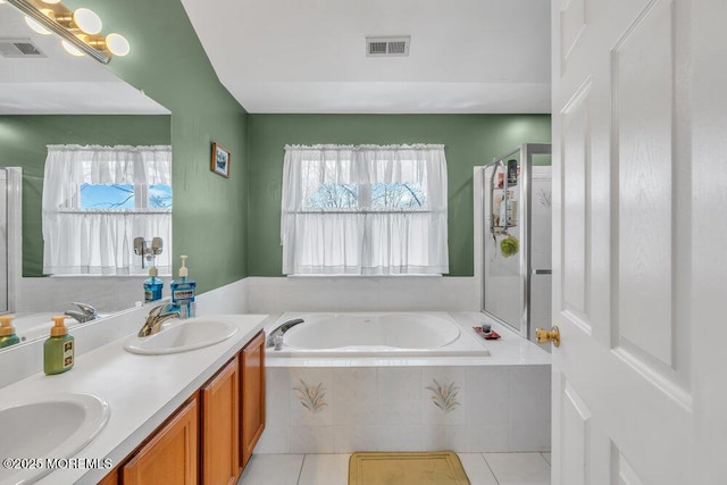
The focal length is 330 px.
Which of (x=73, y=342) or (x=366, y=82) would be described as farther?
(x=366, y=82)

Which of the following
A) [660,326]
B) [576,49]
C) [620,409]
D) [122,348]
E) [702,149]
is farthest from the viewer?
[122,348]

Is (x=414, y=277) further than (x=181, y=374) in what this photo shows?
Yes

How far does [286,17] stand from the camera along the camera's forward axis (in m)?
2.01

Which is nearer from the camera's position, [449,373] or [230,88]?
[449,373]

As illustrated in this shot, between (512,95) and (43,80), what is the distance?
2827mm

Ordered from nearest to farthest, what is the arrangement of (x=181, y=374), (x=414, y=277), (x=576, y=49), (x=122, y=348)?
(x=576, y=49) < (x=181, y=374) < (x=122, y=348) < (x=414, y=277)

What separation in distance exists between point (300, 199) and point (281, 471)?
2019 mm

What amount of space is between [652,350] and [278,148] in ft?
9.68

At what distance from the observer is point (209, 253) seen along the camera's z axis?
226 cm

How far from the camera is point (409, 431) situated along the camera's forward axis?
189cm

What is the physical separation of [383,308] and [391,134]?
5.21 feet

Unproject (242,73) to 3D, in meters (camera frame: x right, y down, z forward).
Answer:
(-0.87, -1.21, 2.34)

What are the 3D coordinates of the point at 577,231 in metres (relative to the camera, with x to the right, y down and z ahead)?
(0.53, -0.03, 0.81)

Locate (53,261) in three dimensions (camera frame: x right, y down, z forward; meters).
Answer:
(-1.12, 0.07, 1.18)

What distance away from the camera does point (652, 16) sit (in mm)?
531

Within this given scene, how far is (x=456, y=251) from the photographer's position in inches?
119

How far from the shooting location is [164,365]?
1.12 m

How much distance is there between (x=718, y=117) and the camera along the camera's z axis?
1.32 ft

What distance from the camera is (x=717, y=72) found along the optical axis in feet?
1.32

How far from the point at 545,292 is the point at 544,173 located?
89cm

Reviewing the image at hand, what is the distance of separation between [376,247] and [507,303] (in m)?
1.18

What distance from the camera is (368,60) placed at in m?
2.25
